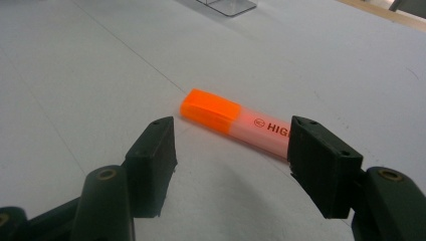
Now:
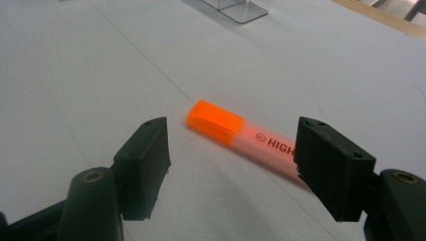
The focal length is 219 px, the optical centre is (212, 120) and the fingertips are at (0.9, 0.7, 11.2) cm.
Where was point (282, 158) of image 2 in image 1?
[283, 142]
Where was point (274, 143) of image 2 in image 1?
[274, 127]
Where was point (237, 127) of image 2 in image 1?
[234, 113]
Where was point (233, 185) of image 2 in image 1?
[234, 174]
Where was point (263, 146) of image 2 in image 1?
[263, 131]
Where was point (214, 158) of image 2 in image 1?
[212, 147]
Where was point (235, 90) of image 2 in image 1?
[229, 80]
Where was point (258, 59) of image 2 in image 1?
[250, 49]
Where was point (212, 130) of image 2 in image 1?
[208, 119]
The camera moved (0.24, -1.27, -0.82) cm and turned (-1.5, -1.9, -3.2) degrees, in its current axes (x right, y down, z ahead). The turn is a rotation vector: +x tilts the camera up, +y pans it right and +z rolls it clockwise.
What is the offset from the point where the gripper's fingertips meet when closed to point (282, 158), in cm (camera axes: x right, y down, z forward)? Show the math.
In image 1: (283, 142)
Lens distortion: small
Without the rotation = (283, 142) rotated by (1.5, 1.9, 3.2) degrees = (290, 141)
Parallax in y = 141 - 158 = -17 px
Pixels from centre = 141 - 120 = 21 px
Depth = (focal length × move down - pixels from centre × move ahead) / parallax = (219 × (-1.27) - 21 × (-0.82)) / (-17) = (-278.13 - (-17.22)) / (-17) = -260.91 / (-17) = 15.3 cm
Right of the camera = (x - centre x) × depth / focal length = (282 - 212) × 15.3 / 219 = 4.9 cm
Down from the camera = (y - centre y) × depth / focal length = (158 - 120) × 15.3 / 219 = 2.7 cm
Offset = (right, down, depth) - fingertips = (4.9, 2.7, 15.3) - (0.9, 0.7, 11.2) = (4.0, 2.0, 4.1) cm
Between the fingers? no
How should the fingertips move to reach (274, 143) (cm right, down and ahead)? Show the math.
In image 1: (274, 127)
Lens distortion: small
Without the rotation = (274, 127) rotated by (1.5, 1.9, 3.2) degrees = (282, 125)
Parallax in y = 125 - 143 = -18 px
Pixels from centre = 125 - 120 = 5 px
Depth = (focal length × move down - pixels from centre × move ahead) / parallax = (219 × (-1.27) - 5 × (-0.82)) / (-18) = (-278.13 - (-4.1)) / (-18) = -274.03 / (-18) = 15.2 cm
Right of the camera = (x - centre x) × depth / focal length = (274 - 212) × 15.2 / 219 = 4.3 cm
Down from the camera = (y - centre y) × depth / focal length = (143 - 120) × 15.2 / 219 = 1.6 cm
Offset = (right, down, depth) - fingertips = (4.3, 1.6, 15.2) - (0.9, 0.7, 11.2) = (3.4, 0.9, 4.0) cm
Between the fingers? no
